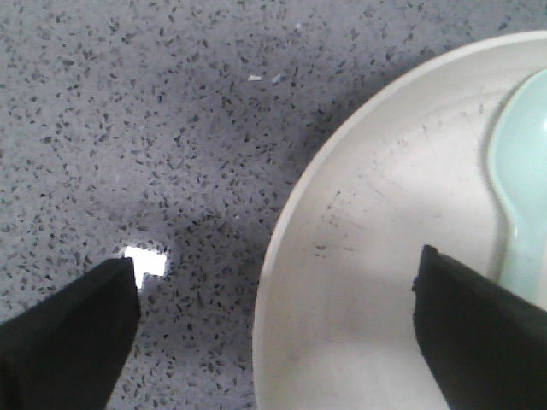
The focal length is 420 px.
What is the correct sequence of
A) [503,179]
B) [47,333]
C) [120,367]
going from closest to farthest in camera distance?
[47,333] → [120,367] → [503,179]

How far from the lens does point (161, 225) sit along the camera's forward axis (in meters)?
0.157

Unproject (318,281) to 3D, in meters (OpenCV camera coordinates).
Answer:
(0.016, 0.035, 0.156)

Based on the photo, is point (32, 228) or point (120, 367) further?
point (32, 228)

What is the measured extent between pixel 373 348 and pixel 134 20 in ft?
0.499

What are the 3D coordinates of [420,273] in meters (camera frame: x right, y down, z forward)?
(0.037, 0.022, 0.106)

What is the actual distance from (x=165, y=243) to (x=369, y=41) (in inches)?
4.29

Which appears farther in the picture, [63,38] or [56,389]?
[63,38]

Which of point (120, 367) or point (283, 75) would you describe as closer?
point (120, 367)

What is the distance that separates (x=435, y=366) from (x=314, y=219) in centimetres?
6.8

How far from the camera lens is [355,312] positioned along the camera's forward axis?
15.5 centimetres

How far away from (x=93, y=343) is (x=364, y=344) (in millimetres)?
103

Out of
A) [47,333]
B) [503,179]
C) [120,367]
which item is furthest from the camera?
[503,179]

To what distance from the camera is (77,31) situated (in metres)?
0.161

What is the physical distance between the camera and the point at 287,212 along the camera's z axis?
13.0 centimetres

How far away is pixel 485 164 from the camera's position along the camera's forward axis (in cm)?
15.8

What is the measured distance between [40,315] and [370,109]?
0.341ft

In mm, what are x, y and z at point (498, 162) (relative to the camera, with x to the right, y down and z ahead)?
(81, -8, 152)

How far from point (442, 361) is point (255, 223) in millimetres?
82

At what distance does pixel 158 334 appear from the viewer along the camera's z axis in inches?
6.07

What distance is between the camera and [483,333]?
8.0 cm

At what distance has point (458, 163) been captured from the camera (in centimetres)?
15.8

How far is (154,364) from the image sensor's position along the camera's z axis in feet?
0.504
